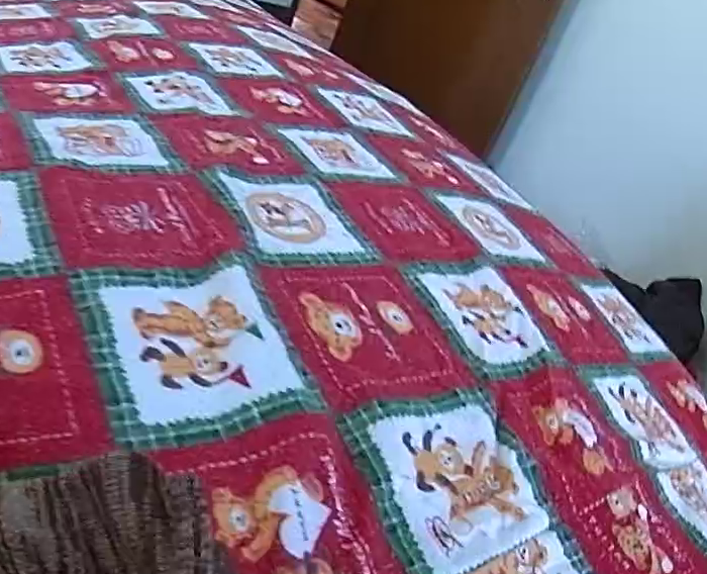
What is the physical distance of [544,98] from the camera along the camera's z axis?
2050 millimetres

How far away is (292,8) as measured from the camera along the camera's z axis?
13.057 feet

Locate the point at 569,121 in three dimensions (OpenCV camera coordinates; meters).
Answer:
(0.754, -0.585, 1.985)

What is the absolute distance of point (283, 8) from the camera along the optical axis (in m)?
3.937

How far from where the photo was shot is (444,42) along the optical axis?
2315mm

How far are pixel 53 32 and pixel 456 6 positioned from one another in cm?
205.0

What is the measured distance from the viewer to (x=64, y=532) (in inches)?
4.81

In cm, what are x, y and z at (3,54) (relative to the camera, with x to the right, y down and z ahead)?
(-27.1, -21.3, 43.5)

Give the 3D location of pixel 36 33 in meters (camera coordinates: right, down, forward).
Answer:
(-0.277, -0.260, 0.504)

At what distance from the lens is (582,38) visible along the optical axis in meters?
1.892

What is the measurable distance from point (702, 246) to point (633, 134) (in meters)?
0.397

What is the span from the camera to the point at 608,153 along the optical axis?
188.1cm

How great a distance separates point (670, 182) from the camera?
1.717 metres

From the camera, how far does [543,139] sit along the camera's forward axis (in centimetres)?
207.7

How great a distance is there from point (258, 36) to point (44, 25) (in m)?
0.244
